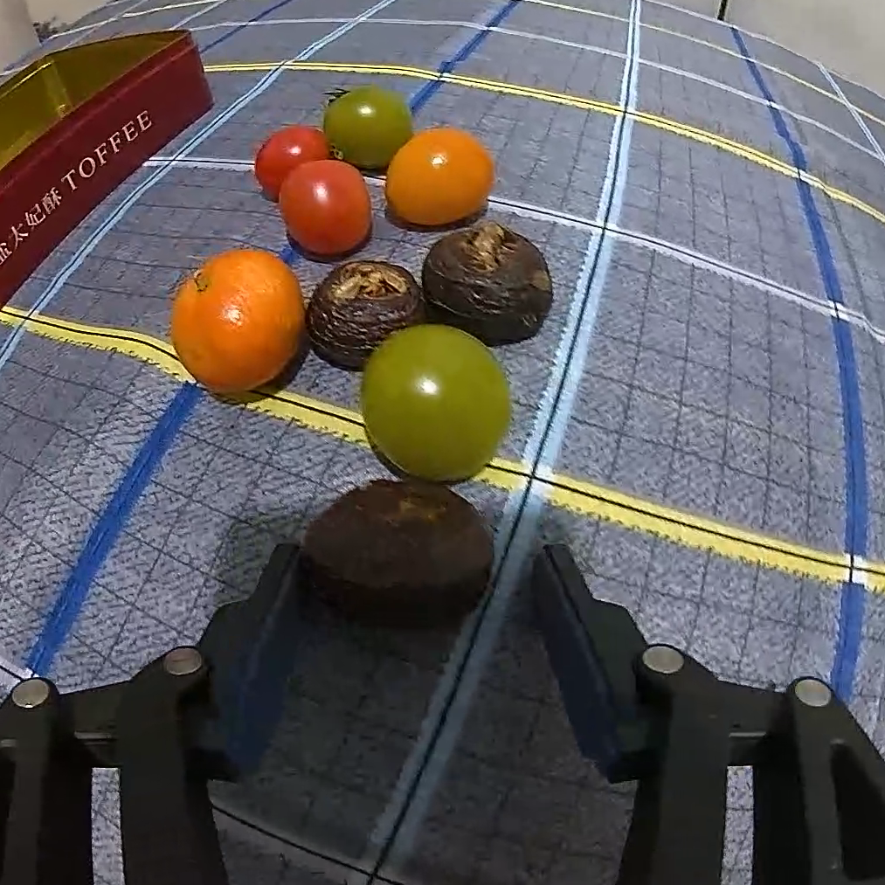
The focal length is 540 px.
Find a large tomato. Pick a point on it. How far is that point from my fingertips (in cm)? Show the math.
Where the fingertips would meet: pixel (423, 566), depth: about 12.9 cm
Large tomato: pixel (434, 403), depth: about 11.6 cm
Forward = object depth - fingertip depth = 11.6 - 12.9 = -1.3 cm
Right of the fingertips: about 0.2 cm
Down from the fingertips: about -4.0 cm
Distance = sqrt(forward^2 + right^2 + down^2) = sqrt((-1.3)^2 + 0.2^2 + (-4.0)^2) = 4.2 cm
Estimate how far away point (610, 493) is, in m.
0.134
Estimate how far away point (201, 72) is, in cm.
23.8
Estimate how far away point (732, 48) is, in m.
0.327
